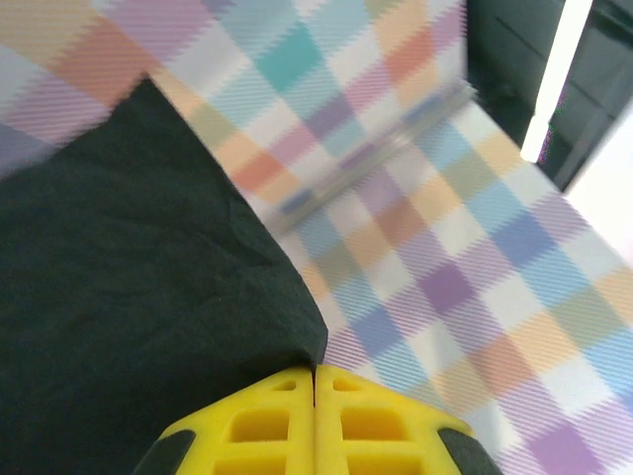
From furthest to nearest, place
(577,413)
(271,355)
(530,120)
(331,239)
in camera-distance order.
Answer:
(530,120) → (331,239) → (577,413) → (271,355)

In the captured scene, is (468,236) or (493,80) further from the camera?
(493,80)

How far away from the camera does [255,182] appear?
78.5cm

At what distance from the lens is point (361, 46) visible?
602 mm

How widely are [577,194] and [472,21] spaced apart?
2.028 m

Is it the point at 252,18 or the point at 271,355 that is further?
the point at 252,18

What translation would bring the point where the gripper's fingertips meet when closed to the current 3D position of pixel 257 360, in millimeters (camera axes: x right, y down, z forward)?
(-14, -6, 1)

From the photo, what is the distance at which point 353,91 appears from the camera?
0.688m

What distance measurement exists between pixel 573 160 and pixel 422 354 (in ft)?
12.420

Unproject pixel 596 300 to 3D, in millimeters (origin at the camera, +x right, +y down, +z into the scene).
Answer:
(523, 113, 703)

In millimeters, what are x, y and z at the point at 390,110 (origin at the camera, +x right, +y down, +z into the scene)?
(162, -262, 792)

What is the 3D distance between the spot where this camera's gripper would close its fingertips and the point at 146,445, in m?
0.048

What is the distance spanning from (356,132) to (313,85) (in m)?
0.201

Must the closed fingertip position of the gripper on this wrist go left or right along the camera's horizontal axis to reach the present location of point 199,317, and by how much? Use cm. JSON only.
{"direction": "left", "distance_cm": 3.1}

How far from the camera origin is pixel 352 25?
560 millimetres

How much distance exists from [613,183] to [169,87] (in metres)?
3.143

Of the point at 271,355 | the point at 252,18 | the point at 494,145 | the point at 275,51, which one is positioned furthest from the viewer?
the point at 494,145

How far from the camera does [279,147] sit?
2.376 feet

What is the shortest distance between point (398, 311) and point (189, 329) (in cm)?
77.7

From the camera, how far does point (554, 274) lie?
737 mm

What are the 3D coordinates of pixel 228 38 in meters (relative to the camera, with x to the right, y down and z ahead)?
(-0.103, -0.252, 0.485)

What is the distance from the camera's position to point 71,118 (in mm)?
479

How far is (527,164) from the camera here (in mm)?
790

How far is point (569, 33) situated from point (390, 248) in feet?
7.364

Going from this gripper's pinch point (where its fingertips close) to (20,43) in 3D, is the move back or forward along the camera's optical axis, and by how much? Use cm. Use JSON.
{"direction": "forward", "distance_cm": 29.2}

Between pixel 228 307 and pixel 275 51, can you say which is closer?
pixel 228 307

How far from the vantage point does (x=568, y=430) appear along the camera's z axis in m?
0.687
